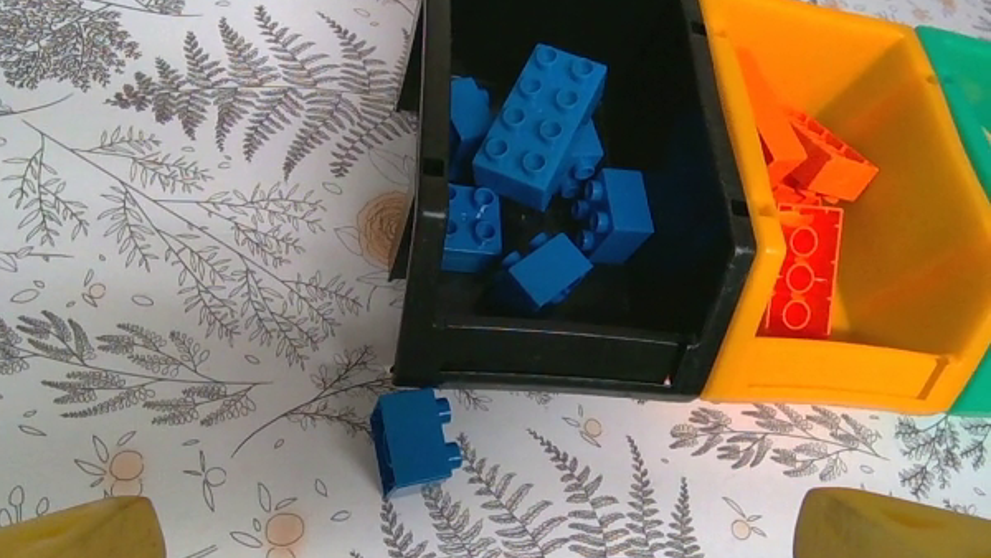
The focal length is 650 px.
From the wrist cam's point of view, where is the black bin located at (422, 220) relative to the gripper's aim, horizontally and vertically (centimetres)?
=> Correction is 1.6 cm to the left and 0.4 cm up.
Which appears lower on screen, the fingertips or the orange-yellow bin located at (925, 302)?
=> The fingertips are lower in the image.
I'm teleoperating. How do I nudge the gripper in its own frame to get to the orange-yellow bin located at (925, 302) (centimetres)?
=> Using the gripper's own axes, the move from the fingertips to the orange-yellow bin located at (925, 302) is 19.9 cm to the right, 5.7 cm down and 18.0 cm forward.
